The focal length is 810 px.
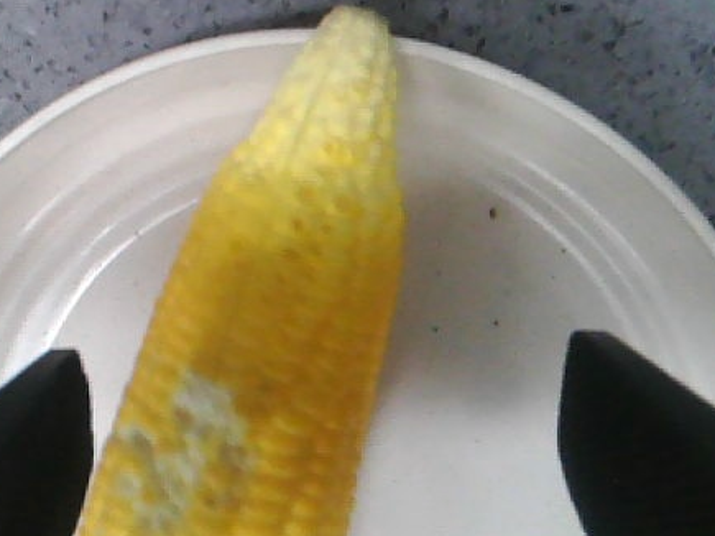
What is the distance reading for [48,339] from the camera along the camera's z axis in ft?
0.596

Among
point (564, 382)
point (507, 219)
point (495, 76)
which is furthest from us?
point (507, 219)

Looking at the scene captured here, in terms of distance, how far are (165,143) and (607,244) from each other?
0.094 m

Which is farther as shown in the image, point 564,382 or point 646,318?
point 646,318

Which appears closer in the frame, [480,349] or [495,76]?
[495,76]

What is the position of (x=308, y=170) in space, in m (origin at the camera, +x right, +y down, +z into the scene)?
(-0.009, -0.017, 0.140)

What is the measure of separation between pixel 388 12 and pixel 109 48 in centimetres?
6.4

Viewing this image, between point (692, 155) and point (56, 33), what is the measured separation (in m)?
0.146

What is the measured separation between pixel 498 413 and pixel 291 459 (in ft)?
0.208

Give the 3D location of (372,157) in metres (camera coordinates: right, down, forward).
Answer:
(0.003, -0.020, 0.145)

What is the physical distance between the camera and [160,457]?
13.6 centimetres

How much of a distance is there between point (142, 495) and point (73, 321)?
0.198 ft

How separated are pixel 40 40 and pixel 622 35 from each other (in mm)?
131

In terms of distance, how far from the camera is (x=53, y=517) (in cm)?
10.0

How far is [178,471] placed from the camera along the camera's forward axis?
0.135 meters

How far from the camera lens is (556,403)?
0.383 feet

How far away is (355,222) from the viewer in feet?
0.460

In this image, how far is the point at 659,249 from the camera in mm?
164

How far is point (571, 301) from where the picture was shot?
7.00 inches

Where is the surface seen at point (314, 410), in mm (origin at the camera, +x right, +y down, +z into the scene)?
(-7, 24, 139)

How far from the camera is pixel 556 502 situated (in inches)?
7.40

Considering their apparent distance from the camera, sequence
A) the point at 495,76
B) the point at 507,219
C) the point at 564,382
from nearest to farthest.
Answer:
the point at 564,382 < the point at 495,76 < the point at 507,219

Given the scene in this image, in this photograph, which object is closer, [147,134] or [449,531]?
[147,134]
